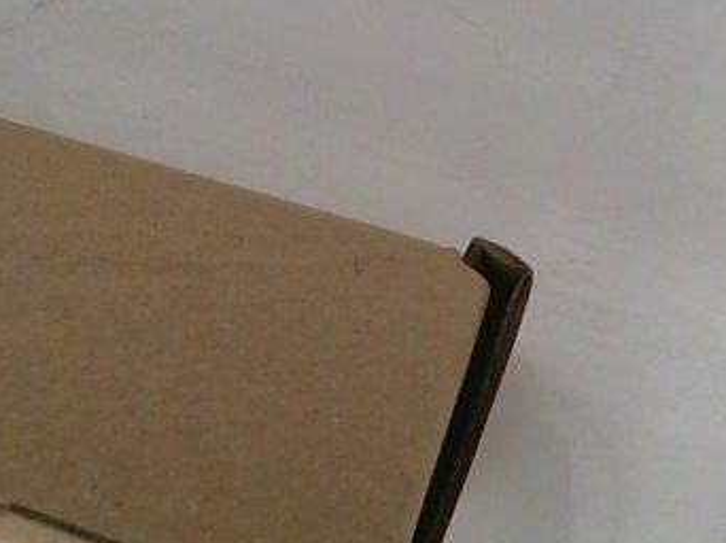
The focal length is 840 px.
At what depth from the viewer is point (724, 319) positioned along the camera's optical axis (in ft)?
0.787

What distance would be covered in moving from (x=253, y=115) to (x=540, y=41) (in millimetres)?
91

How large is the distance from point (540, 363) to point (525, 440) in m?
0.023

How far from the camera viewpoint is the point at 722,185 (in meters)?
0.245

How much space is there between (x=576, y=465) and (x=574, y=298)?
0.162 feet

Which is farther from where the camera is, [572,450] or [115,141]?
[115,141]

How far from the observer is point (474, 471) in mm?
243

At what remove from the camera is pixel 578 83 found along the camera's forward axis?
256mm

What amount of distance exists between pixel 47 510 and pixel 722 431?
0.209 meters

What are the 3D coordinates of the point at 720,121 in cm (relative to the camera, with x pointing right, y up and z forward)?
(10.5, 4.3, 24.8)

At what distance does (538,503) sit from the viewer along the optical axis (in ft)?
0.786

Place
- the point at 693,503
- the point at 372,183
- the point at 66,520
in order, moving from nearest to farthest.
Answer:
the point at 66,520 → the point at 693,503 → the point at 372,183

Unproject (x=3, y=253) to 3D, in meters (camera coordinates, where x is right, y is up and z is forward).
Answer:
(-0.043, 0.002, 0.101)

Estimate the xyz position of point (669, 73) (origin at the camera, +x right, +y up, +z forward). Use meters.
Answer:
(0.091, 0.058, 0.252)

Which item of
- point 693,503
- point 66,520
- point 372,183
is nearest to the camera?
point 66,520

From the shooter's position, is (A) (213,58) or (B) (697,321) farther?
(A) (213,58)

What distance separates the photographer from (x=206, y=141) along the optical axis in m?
0.270

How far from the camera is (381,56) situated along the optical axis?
0.266m

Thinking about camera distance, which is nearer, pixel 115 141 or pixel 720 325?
pixel 720 325

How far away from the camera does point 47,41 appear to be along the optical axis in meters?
0.283

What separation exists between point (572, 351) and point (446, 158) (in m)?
0.069

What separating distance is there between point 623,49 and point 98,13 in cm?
16.7

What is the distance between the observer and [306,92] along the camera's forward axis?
26.8 cm
